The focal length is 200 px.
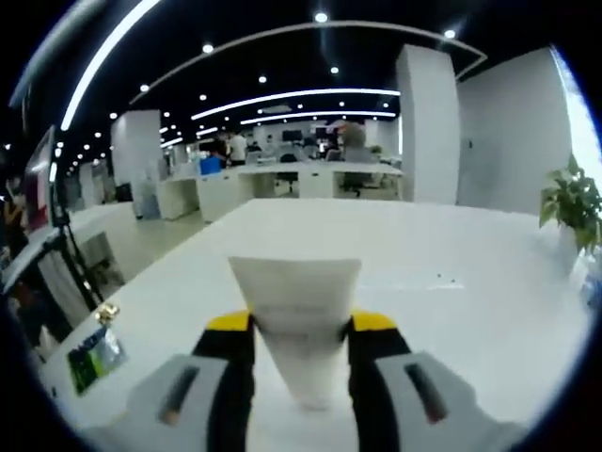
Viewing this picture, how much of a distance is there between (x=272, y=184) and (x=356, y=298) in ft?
10.11

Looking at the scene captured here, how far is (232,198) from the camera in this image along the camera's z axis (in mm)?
2497

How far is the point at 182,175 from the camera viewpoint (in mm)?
2759

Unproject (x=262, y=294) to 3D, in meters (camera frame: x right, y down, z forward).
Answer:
(-0.017, 0.031, 0.083)

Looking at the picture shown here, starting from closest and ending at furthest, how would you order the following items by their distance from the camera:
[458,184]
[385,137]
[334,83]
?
[458,184] < [334,83] < [385,137]

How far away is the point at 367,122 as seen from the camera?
182.19 inches

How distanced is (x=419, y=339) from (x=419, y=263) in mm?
207

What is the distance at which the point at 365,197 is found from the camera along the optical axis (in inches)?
131.58

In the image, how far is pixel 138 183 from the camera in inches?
116.50

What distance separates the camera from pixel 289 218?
0.67 m

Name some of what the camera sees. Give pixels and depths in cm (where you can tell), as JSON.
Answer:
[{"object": "tube", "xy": [296, 301], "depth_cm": 8.0}, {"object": "potted plant", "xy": [572, 202]}]

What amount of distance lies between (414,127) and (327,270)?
2.52 m

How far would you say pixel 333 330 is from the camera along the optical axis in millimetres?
88

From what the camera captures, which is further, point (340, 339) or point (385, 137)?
point (385, 137)

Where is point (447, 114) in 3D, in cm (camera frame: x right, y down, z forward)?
(176.6, -133.4, 160.6)

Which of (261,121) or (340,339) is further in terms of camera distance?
(261,121)

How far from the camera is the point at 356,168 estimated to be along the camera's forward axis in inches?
89.17

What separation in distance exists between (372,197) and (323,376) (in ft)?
11.49
